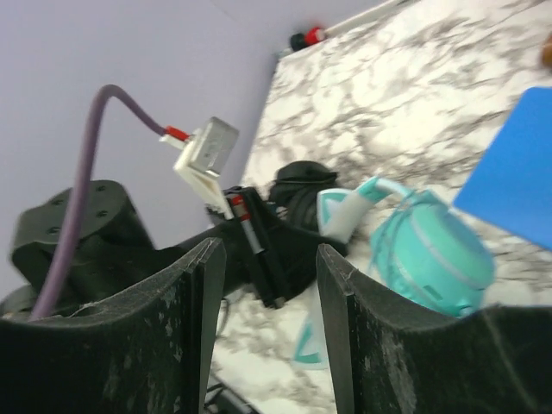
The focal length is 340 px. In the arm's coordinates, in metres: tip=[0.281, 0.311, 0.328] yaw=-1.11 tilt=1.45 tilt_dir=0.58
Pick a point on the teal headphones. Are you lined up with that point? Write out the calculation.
Teal headphones: at (429, 258)
Spot straight below the gripper: (489, 336)
Offset right in the image ≈ 0.031 m (measured parallel to the ground, though from here the point appears left of the landing spot)
Offset up in the image ≈ 0.019 m
Image right, in the arm's axes = (cos(yaw), sin(yaw)) = (cos(-1.11), sin(-1.11)) = (0.445, -0.896)
Image up, in the arm's axes = (-sin(yaw), cos(yaw)) = (0.896, 0.445)
Move = offset right × image right + offset up × image up = 0.031 × (0.445, -0.896) + 0.019 × (0.896, 0.445) = (0.031, -0.019) m
New position = tip + move = (0.281, 0.311) + (0.031, -0.019) = (0.312, 0.292) m
Length of the move = √(0.031² + (-0.019)²) = 0.036 m
Lined up (within 0.02 m)? 0.036 ≥ 0.02, so no
